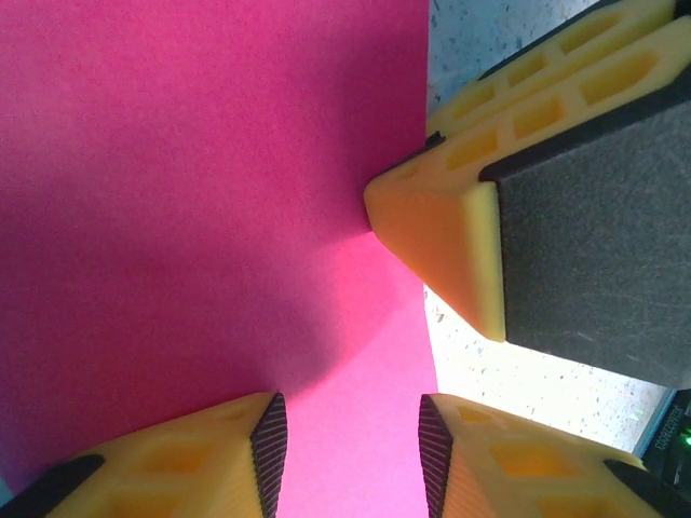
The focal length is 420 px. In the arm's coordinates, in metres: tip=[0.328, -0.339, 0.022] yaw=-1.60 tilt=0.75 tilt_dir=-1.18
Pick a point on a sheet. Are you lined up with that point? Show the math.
Sheet: pixel (195, 216)
Where the gripper would land if lowered vertically: (322, 394)
Error right in the picture ≈ -0.028 m
Error up in the picture ≈ 0.044 m
Picture right, in the arm's axes = (cos(yaw), sin(yaw)) = (cos(-1.60), sin(-1.60)) = (-0.029, -1.000)
Picture up, in the arm's axes = (-sin(yaw), cos(yaw)) = (1.000, -0.029)
Move = error right * picture right + error up * picture up = -0.028 * (-0.029, -1.000) + 0.044 * (1.000, -0.029) = (0.045, 0.027) m
New position = tip + move = (0.328, -0.339) + (0.045, 0.027) = (0.373, -0.312) m
Length of the move = sqrt(0.045^2 + 0.027^2) = 0.052 m
Lined up (within 0.02 m)? 0.052 >= 0.02, so no
